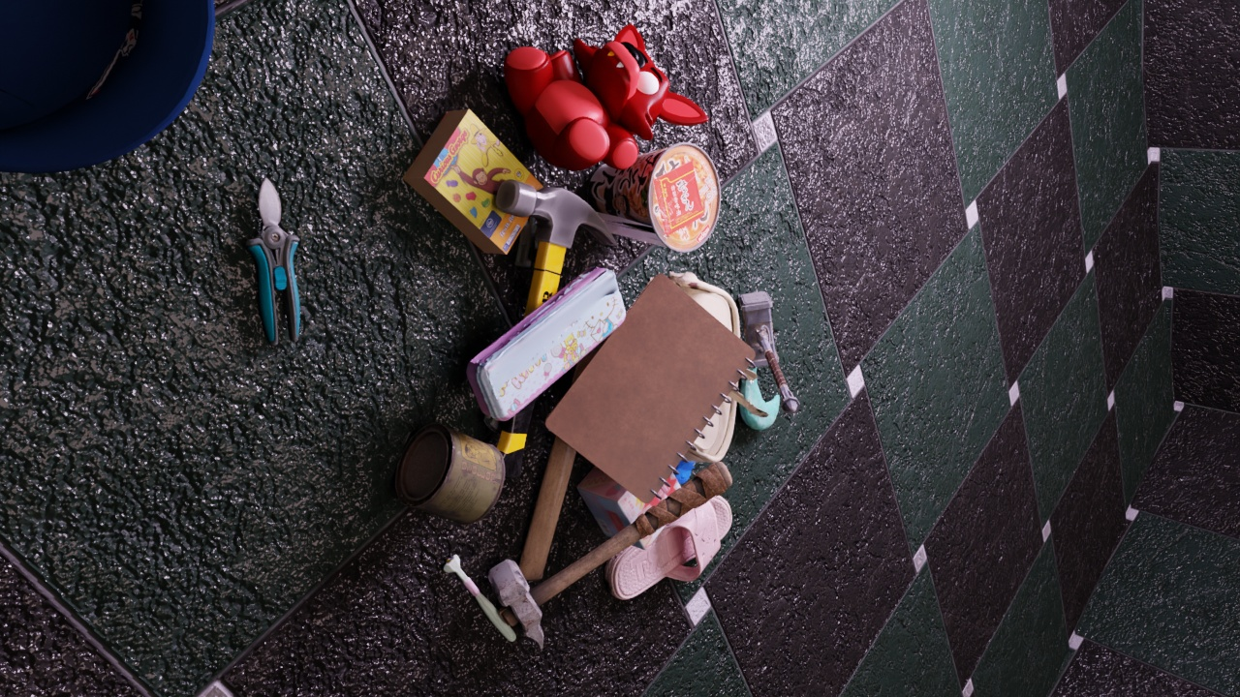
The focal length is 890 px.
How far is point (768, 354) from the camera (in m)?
1.138
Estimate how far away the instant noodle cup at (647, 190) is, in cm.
105.4
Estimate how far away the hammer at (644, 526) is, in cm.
106.1
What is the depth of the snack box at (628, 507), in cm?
113.3
